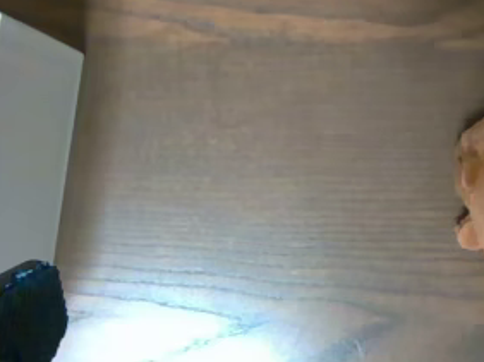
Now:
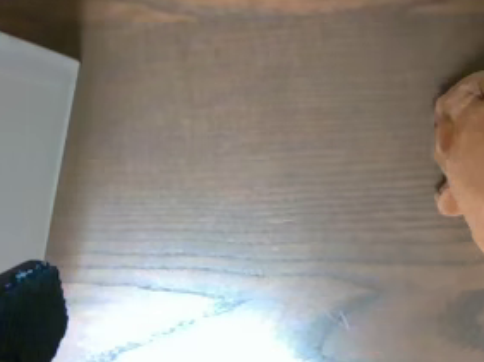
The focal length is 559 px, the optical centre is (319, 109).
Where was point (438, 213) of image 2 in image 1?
[457, 246]
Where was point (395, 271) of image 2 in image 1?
[412, 302]
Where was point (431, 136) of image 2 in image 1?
[455, 169]
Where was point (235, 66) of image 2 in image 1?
[265, 89]
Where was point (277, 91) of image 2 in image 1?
[304, 116]
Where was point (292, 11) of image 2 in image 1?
[323, 38]
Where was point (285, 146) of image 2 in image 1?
[309, 171]
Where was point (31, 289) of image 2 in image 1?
on the gripper
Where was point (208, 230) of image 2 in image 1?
[228, 250]
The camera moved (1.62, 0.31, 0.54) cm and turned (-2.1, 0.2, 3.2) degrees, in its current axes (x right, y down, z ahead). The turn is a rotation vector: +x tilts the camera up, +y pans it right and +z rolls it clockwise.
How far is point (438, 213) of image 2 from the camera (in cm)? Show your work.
Match in image 1: (457, 246)
Lens distortion: small
Without the rotation = (457, 246) rotated by (2.1, -0.2, -3.2) degrees = (461, 217)
Shift in x = 461 − 438 = 23 px
Pixels from centre = 461 − 319 = 142 px
Depth = (focal length × move right − pixels from centre × move ahead) ÷ shift = (559 × 1.62 − 142 × 0.54) ÷ 23 = (905.58 − 76.68) ÷ 23 = 828.9 ÷ 23 = 36.0 cm
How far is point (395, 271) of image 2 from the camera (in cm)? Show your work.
Match in image 1: (412, 302)
Lens distortion: small
Without the rotation = (412, 302) rotated by (2.1, -0.2, -3.2) degrees = (419, 274)
Shift in x = 419 − 395 = 24 px
Pixels from centre = 419 − 319 = 100 px
Depth = (focal length × move right − pixels from centre × move ahead) ÷ shift = (559 × 1.62 − 100 × 0.54) ÷ 24 = (905.58 − 54) ÷ 24 = 851.58 ÷ 24 = 35.5 cm
